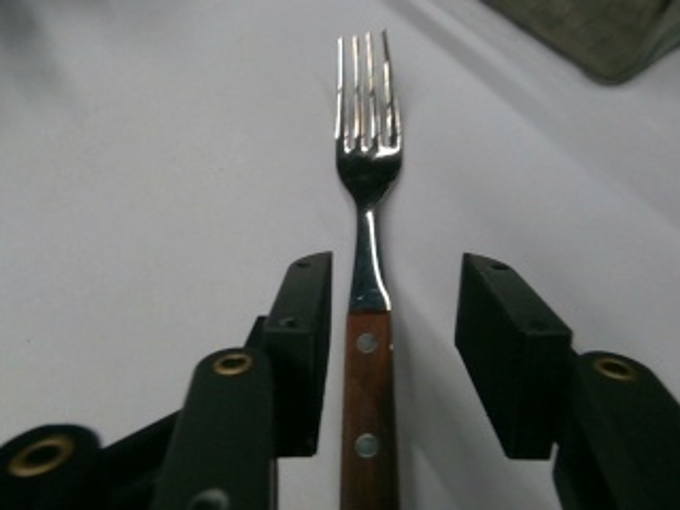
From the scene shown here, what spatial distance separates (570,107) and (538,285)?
0.236ft

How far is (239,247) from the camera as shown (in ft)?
0.524

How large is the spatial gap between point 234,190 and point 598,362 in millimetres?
136

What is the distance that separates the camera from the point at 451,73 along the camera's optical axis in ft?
0.592

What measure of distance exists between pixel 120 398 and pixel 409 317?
91mm

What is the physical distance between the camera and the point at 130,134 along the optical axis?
0.194 meters

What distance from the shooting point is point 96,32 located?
0.232m

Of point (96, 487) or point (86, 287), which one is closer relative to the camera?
point (96, 487)

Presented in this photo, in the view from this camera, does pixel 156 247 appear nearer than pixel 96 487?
No

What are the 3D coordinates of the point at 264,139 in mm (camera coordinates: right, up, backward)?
(-29, 45, -181)

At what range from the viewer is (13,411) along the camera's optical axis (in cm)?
14.6

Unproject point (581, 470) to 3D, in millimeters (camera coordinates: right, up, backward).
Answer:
(32, -29, -60)

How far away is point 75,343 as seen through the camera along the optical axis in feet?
0.503

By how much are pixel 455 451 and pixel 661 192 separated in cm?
10.4

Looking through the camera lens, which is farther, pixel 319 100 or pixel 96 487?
pixel 319 100

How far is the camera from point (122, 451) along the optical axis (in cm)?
6.1

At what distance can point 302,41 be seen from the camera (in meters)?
0.204
